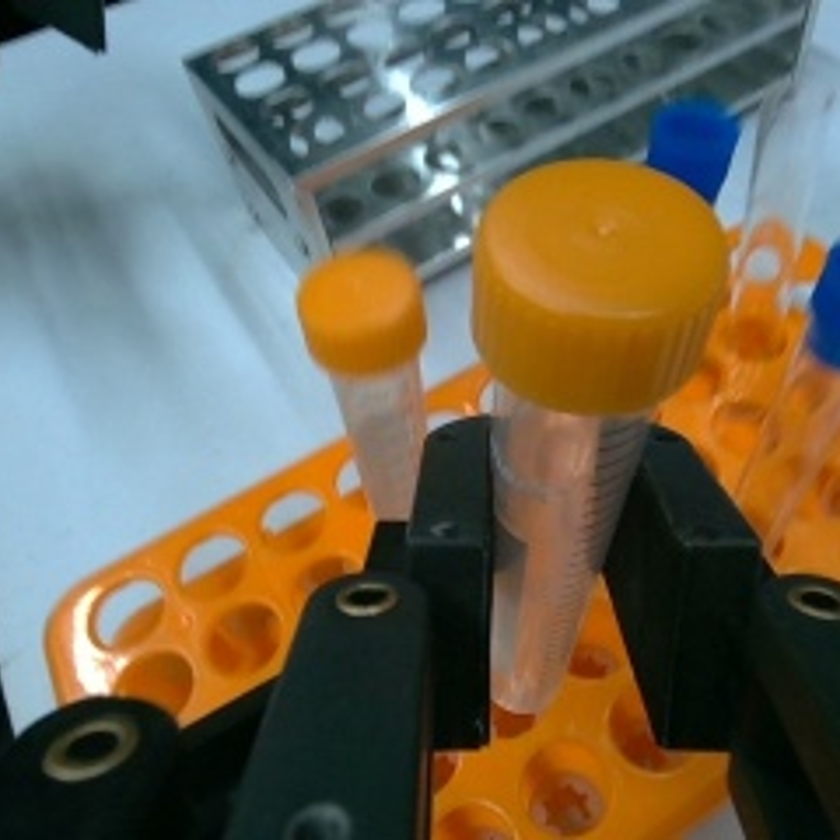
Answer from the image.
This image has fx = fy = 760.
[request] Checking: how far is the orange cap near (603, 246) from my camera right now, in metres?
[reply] 0.056
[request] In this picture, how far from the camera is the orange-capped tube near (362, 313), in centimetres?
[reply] 12.0
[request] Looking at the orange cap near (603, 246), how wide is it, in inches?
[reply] 0.7
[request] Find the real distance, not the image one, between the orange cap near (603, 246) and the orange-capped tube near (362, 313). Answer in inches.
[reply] 2.7
